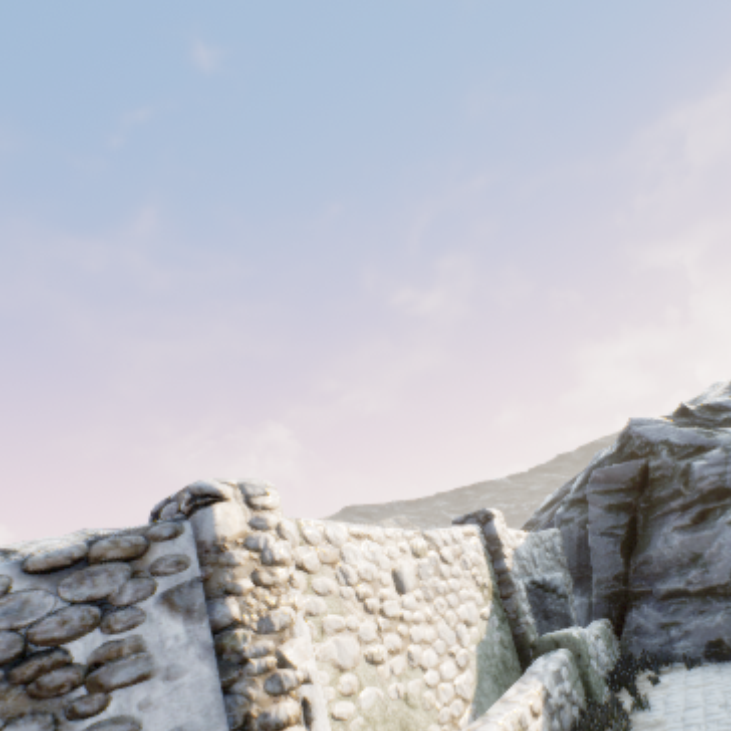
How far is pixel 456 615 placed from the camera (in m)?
7.37

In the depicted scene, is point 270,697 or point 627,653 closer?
point 270,697

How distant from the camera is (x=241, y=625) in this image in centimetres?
406

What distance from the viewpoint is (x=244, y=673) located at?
3.92 meters

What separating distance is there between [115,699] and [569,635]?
20.8 feet

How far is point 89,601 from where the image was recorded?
4.08m

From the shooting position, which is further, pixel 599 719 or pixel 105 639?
pixel 599 719

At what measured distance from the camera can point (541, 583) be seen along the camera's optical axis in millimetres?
10571

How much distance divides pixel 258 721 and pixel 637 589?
32.6 ft

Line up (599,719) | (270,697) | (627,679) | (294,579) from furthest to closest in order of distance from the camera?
(627,679), (599,719), (294,579), (270,697)

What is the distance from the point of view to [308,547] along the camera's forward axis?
5.24 meters

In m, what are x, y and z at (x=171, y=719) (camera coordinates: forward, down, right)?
(3.83, 2.19, -1.17)

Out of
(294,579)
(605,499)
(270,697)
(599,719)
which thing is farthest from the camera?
(605,499)

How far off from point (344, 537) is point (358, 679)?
4.19ft

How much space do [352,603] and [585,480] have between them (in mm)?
10511

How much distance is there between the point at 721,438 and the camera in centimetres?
1134

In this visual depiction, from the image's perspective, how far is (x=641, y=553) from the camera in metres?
11.5

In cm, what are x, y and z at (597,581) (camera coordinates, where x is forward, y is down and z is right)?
(1202, 442, 470)

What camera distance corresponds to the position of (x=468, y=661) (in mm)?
7132

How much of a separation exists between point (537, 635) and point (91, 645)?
7.13 meters

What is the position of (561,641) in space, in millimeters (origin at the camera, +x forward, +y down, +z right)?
(8151, 3851, 2704)

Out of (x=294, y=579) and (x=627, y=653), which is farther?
(x=627, y=653)

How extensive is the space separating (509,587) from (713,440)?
212 inches
